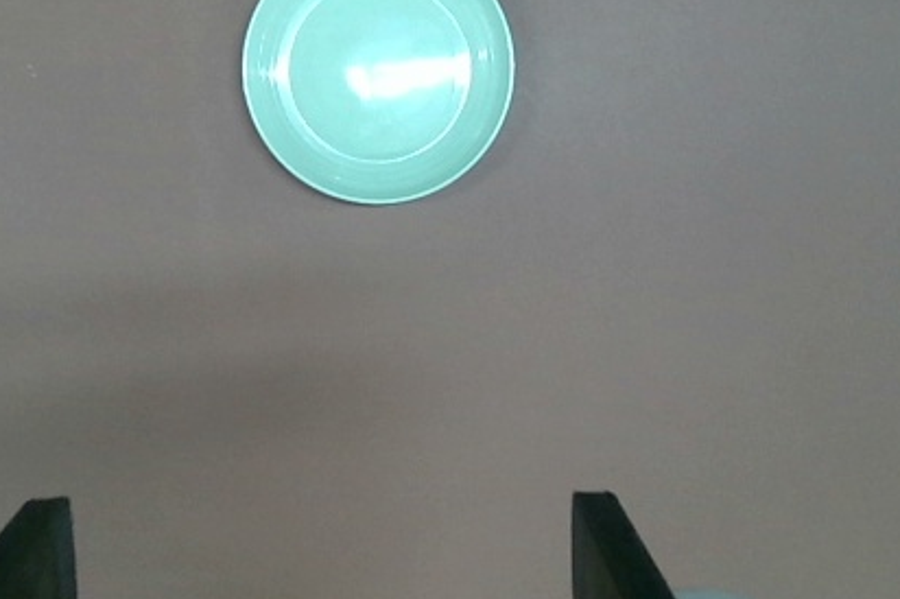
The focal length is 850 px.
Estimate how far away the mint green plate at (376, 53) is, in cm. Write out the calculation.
True size ≈ 19.7 cm
Edge pixels: (243, 66), (512, 66)
Apparent size = 512 - 243 = 269 px
Distance from the camera = focal length × true size / apparent size = 850 × 19.7 / 269 = 62.2 cm
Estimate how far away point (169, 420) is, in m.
0.656
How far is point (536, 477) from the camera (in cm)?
65.9
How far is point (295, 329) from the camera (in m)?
0.652
